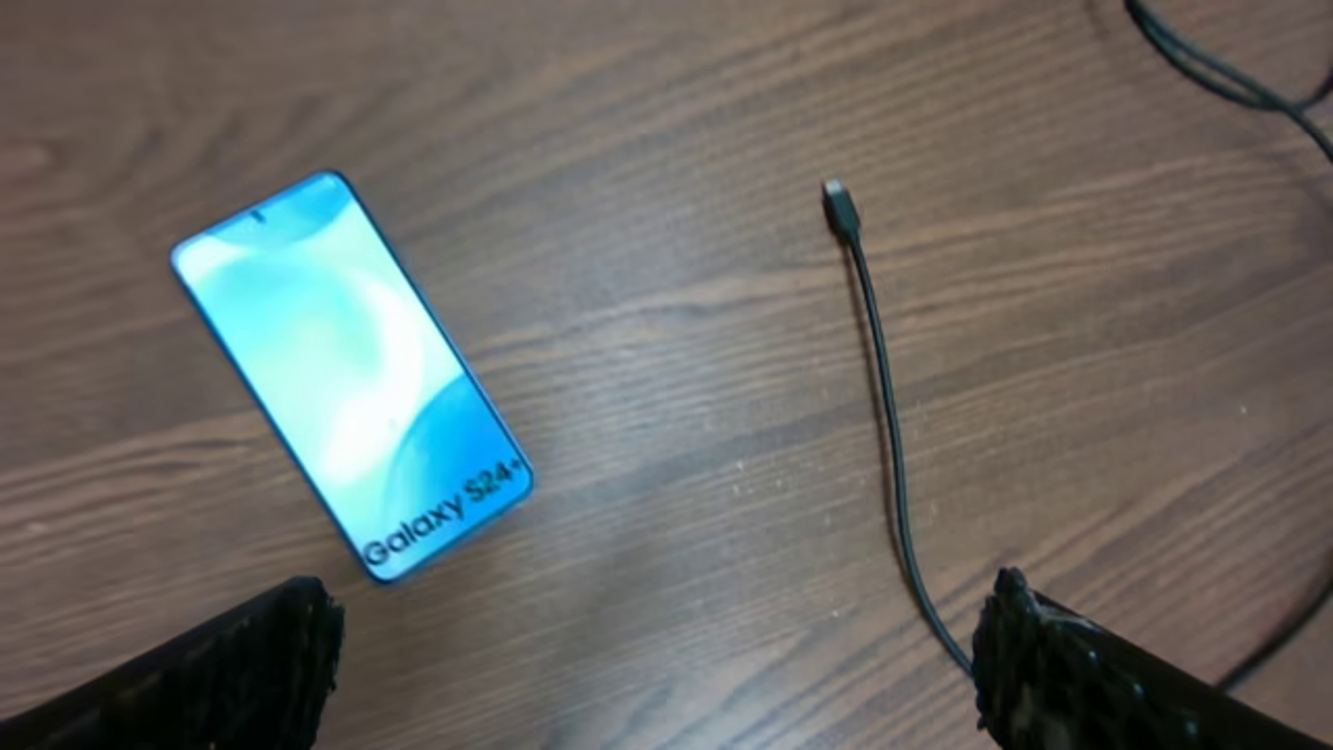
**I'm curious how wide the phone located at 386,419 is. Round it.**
7cm.

